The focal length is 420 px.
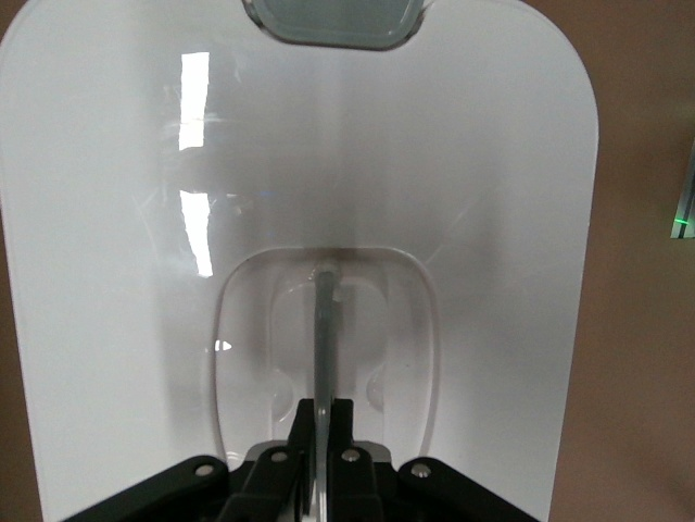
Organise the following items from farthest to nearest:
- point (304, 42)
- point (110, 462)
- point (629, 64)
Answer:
point (629, 64) > point (110, 462) > point (304, 42)

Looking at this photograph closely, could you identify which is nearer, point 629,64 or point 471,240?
point 471,240

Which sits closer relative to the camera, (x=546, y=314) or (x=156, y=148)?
(x=156, y=148)

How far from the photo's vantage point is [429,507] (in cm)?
10.1

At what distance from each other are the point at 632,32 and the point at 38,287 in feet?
1.783

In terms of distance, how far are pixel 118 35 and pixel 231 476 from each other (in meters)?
0.146

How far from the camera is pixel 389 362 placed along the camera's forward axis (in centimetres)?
18.5

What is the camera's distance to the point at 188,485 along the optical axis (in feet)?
0.337

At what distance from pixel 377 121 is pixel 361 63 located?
0.071 ft

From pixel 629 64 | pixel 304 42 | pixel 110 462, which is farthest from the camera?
pixel 629 64

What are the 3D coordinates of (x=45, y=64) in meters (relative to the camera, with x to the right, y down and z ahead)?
(-0.102, -0.067, 0.139)

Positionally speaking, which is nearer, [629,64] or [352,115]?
[352,115]

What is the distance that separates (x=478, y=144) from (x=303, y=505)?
0.473 feet

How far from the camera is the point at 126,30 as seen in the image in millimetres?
142

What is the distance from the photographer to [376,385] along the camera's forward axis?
0.185m

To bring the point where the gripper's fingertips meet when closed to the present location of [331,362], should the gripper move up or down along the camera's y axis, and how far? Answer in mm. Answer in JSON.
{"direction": "up", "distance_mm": 23}

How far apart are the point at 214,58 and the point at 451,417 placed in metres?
0.178

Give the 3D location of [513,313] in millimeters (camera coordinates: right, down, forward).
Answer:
(72, 21, 188)

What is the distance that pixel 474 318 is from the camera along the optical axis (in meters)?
0.186

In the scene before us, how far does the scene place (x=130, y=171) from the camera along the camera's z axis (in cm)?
15.7

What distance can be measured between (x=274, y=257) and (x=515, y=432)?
14.1 centimetres

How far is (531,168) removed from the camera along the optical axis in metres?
0.172

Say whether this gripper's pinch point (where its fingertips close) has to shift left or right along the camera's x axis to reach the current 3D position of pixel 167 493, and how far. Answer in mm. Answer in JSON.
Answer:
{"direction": "left", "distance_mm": 33}

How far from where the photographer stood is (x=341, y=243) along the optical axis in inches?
6.86

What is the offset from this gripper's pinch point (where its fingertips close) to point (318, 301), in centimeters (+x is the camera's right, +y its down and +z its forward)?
(-0.3, -4.8, 0.6)

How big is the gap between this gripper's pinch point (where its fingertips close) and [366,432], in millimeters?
31

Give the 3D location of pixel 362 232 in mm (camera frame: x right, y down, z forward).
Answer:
(5, -14, 174)
